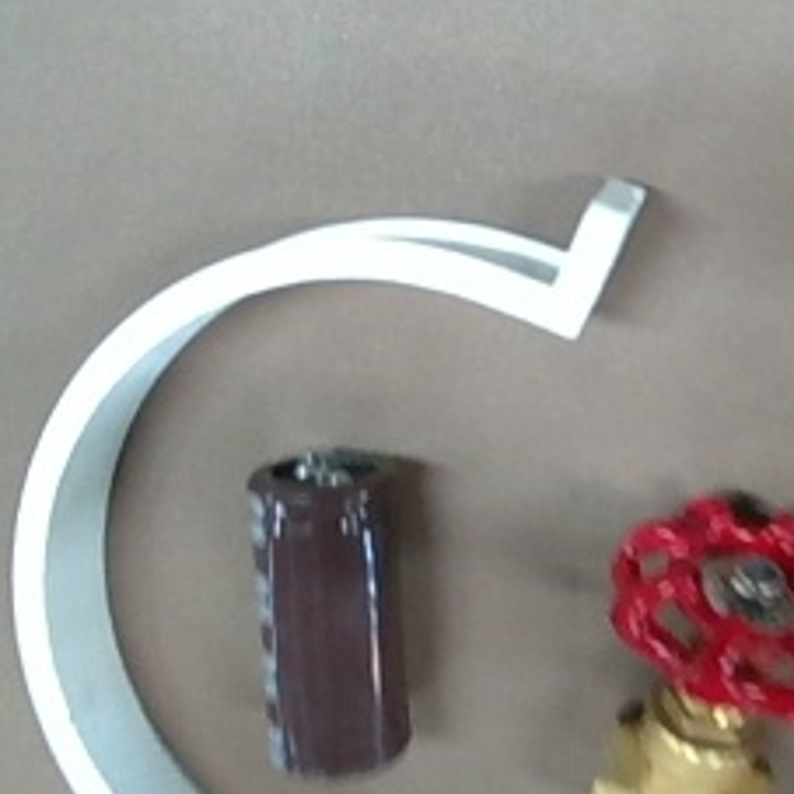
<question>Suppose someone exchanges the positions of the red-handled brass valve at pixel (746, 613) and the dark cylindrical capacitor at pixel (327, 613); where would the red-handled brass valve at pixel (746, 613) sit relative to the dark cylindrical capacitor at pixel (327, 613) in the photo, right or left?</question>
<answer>Left</answer>
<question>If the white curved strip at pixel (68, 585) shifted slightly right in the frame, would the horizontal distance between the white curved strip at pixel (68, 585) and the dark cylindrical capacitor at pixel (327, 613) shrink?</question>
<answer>Yes</answer>
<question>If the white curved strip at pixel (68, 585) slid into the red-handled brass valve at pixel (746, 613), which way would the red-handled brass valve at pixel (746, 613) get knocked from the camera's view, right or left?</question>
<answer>Right</answer>
